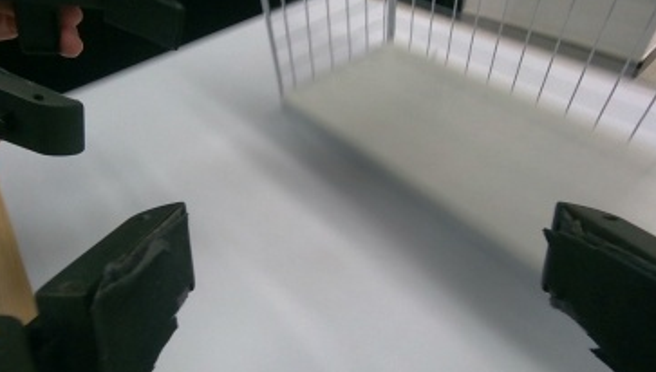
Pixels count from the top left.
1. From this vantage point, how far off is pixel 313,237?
approx. 28.1 cm
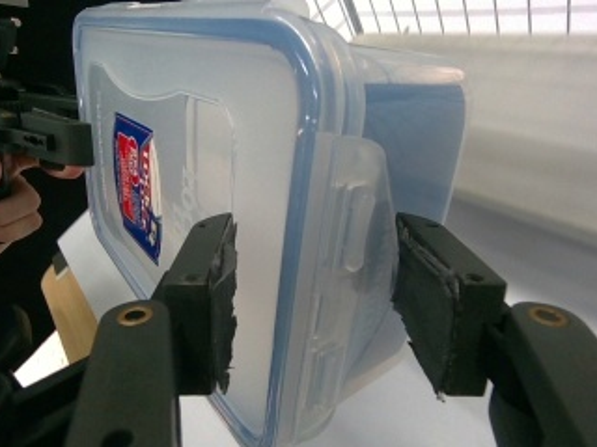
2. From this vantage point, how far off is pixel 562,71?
approx. 28.2 cm
